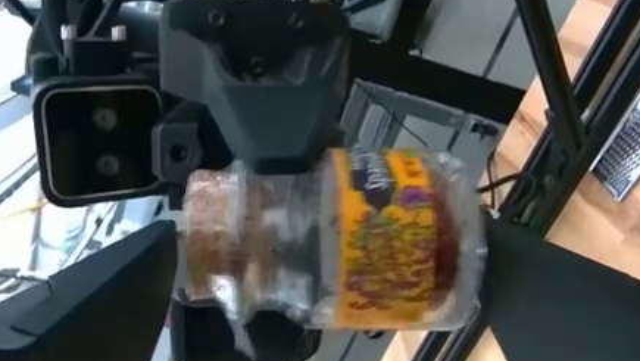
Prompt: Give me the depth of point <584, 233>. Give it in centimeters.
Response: 50.8 cm

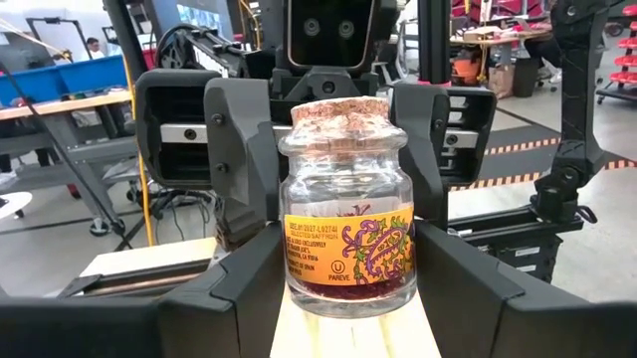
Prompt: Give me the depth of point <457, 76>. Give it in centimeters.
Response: 484.9 cm

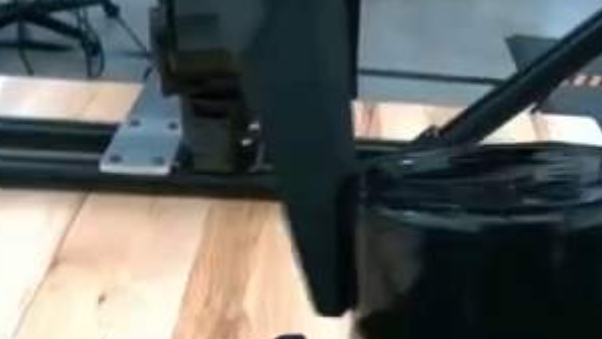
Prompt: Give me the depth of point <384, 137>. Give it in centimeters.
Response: 60.2 cm

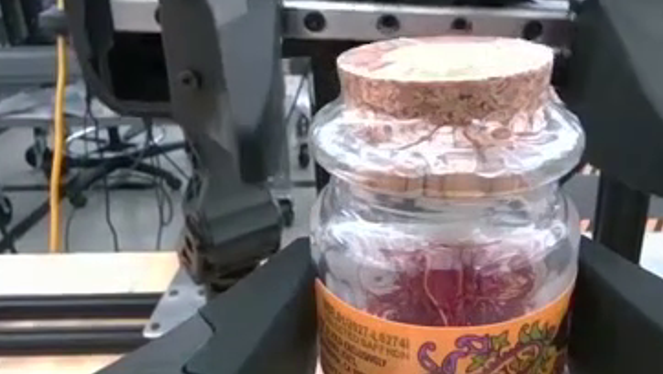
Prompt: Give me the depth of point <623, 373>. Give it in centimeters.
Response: 7.6 cm

